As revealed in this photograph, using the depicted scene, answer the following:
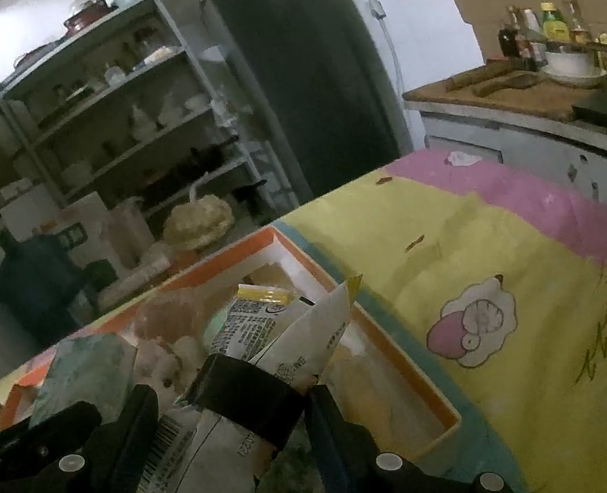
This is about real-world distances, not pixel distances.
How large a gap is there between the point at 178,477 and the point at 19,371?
0.434m

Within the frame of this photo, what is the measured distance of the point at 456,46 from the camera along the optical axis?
49.83 inches

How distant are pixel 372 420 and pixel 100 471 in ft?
0.401

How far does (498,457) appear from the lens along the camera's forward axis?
0.108m

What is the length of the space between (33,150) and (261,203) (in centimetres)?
133.6

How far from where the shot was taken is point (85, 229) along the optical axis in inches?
44.54

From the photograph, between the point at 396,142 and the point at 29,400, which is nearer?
the point at 29,400

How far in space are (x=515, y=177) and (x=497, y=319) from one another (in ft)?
0.561

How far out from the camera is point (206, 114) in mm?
1968

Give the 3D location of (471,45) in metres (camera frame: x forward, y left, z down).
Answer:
(1.187, -0.731, -0.843)

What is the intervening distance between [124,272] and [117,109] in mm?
1114

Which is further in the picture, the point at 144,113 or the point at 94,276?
the point at 144,113

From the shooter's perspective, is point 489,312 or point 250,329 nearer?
point 250,329

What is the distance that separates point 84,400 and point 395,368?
0.492 ft

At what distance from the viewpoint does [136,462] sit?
74 millimetres

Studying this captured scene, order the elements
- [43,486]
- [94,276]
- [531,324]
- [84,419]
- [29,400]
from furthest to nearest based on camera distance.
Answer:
[94,276] > [29,400] > [531,324] > [84,419] > [43,486]

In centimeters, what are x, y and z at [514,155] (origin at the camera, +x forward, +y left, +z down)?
(73.2, -51.4, -23.1)

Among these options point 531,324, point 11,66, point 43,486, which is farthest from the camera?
point 11,66

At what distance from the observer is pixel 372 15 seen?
5.252ft

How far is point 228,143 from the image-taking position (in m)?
1.915

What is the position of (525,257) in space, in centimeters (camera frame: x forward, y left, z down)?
(19.6, -14.3, 0.1)

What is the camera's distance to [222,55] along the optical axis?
1.890 m

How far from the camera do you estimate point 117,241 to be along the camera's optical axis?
1256mm
